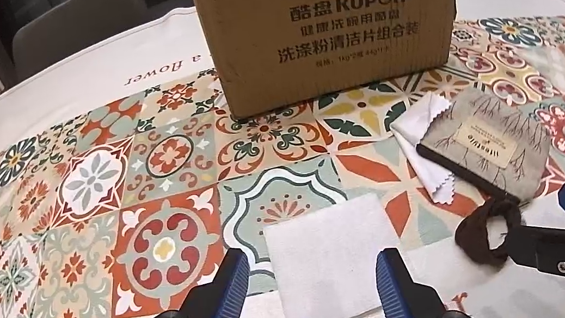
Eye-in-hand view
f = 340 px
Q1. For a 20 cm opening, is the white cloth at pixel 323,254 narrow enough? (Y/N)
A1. Y.

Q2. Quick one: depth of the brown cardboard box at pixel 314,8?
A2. 24.1 cm.

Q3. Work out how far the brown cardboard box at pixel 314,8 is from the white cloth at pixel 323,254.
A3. 18.3 cm.

